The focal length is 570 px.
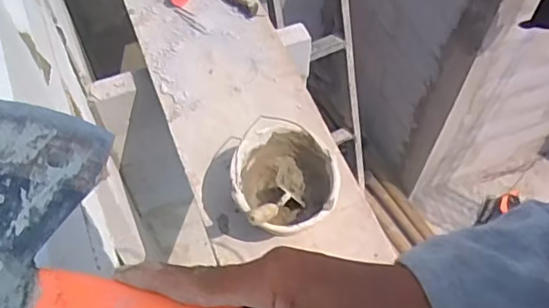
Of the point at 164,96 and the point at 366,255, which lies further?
the point at 164,96

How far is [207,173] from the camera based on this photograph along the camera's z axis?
1412 millimetres

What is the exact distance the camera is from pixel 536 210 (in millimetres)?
293

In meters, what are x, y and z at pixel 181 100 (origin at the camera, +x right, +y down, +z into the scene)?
(-0.258, -0.148, 1.560)

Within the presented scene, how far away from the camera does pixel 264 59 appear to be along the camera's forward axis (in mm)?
1613

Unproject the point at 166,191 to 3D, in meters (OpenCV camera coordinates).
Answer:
(-0.449, 0.154, 2.344)

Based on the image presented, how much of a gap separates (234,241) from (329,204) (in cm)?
26.8

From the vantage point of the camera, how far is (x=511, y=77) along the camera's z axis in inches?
98.51

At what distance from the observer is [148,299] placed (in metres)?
0.282

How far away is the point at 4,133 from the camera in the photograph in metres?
0.263

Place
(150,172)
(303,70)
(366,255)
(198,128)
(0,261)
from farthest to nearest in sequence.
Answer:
(150,172), (303,70), (198,128), (366,255), (0,261)

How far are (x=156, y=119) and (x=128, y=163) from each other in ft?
0.858

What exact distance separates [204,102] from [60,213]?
130.5 centimetres

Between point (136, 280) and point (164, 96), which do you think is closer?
point (136, 280)

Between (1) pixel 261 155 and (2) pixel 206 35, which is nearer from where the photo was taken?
(1) pixel 261 155

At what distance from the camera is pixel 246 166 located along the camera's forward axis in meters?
1.294

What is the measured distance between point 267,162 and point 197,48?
0.491m

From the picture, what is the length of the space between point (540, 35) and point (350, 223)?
136.8 centimetres

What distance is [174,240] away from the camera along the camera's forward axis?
104.26 inches

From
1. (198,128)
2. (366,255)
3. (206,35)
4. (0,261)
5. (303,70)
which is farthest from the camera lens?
(303,70)

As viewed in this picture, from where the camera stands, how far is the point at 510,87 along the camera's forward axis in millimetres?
2599

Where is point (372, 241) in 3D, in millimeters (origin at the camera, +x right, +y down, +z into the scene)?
(223, 200, 1306)

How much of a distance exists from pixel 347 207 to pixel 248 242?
0.245m
